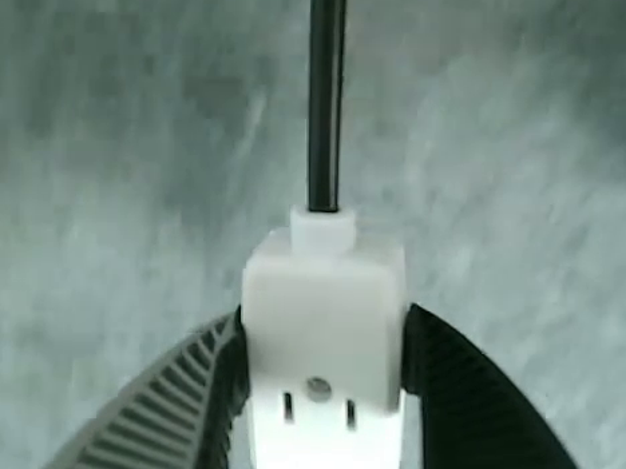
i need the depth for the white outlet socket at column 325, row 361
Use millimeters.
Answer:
Roughly 114 mm.
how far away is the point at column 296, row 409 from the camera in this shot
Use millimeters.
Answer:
Roughly 119 mm.
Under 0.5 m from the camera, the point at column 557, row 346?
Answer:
Yep.
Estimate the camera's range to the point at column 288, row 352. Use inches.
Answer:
Roughly 4.5 in.
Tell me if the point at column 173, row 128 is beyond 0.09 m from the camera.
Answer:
Yep.
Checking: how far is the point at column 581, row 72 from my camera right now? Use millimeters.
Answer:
Roughly 179 mm.
